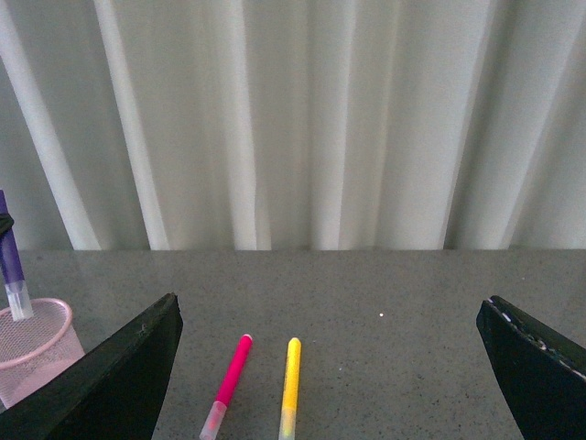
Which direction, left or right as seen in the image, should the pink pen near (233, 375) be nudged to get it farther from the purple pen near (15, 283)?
Right.
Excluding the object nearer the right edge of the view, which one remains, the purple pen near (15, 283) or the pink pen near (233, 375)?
The purple pen.
